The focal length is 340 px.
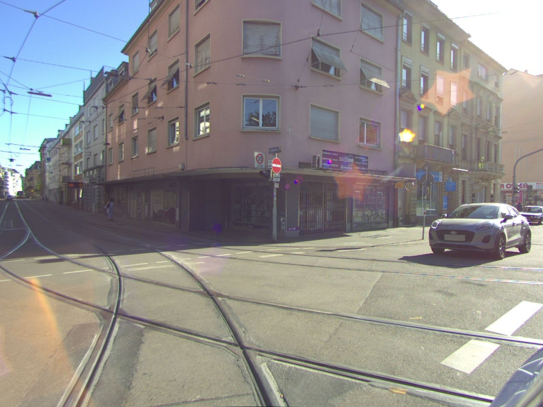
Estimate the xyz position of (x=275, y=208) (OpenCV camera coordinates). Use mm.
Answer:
(181, 198, 15671)

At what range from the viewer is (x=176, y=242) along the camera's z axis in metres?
11.4

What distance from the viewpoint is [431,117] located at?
23.8 m

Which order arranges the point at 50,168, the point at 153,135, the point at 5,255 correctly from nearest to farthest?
the point at 5,255 → the point at 153,135 → the point at 50,168

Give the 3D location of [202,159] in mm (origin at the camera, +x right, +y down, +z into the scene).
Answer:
(-3371, -2043, 16303)

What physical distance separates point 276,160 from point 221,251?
4.89 m

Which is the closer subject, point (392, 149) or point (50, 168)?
point (392, 149)

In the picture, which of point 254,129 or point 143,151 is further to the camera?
point 143,151

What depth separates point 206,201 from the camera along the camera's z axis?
18061 millimetres

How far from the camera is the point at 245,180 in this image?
1759 centimetres

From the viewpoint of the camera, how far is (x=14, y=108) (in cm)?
1556

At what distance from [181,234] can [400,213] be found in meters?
14.0

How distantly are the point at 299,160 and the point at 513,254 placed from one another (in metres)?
8.91

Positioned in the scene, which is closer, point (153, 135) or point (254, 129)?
point (254, 129)

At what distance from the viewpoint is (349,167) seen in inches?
630

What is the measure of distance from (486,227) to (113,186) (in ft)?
95.0

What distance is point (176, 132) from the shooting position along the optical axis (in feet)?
62.9

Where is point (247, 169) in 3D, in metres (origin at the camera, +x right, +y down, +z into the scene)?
(-1.04, -1.44, 14.58)

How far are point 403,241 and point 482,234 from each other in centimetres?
421

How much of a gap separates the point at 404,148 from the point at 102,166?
28366 millimetres

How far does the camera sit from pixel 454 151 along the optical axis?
81.7 ft

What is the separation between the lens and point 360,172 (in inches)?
664

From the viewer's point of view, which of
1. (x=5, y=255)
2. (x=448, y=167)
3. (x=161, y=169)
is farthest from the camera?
(x=448, y=167)
